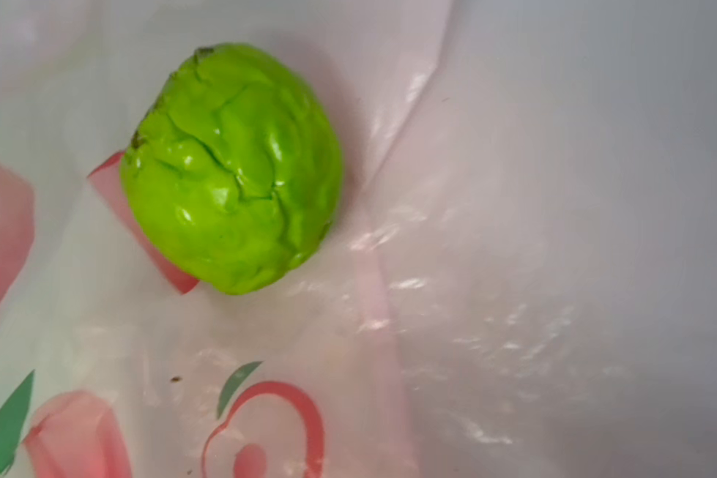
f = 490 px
Operator: open gripper how much for the green fruit?
Robot: Maybe 71 millimetres.
Operator: Depth to the green fruit, please.
Robot: Close to 154 millimetres.
